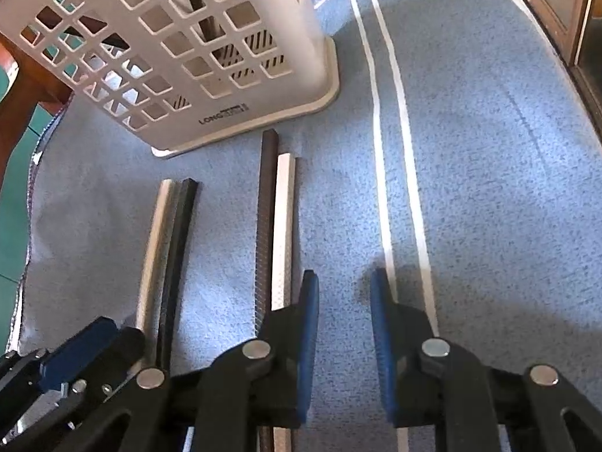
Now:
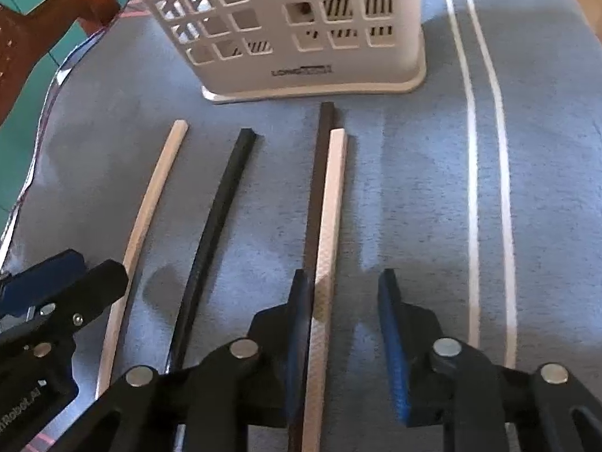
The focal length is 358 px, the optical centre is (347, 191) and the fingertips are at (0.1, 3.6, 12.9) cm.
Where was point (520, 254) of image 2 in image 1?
[435, 251]
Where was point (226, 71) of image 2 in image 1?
[161, 130]
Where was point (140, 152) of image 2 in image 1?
[111, 216]
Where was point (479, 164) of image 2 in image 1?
[386, 168]
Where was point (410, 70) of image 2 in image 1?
[319, 88]
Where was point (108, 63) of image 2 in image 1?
[72, 140]
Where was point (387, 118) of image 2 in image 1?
[305, 142]
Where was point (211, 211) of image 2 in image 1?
[168, 259]
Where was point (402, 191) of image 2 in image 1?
[320, 210]
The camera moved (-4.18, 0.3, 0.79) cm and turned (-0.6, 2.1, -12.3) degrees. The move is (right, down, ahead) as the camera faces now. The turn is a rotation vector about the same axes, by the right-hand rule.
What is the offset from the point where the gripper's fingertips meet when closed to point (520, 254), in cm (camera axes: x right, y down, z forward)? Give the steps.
Same point in image 1: (435, 251)
Lens distortion: too large to triangulate
Depth ≈ 12.0 cm
Right of the camera ≈ 6.4 cm
Down from the camera ≈ 2.4 cm
Offset = (right, down, depth) − fingertips = (6.4, 2.4, 12.0) − (0.1, 3.6, 12.9) = (6.3, -1.2, -0.9) cm
Would the fingertips close on that exact spot? no
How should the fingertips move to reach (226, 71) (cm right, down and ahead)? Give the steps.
Same point in image 1: (161, 130)
Lens distortion: too large to triangulate
Depth ≈ 18.0 cm
Right of the camera ≈ -6.7 cm
Down from the camera ≈ -6.5 cm
Offset = (right, down, depth) − fingertips = (-6.7, -6.5, 18.0) − (0.1, 3.6, 12.9) = (-6.8, -10.1, 5.1) cm
Would the fingertips close on that exact spot? no
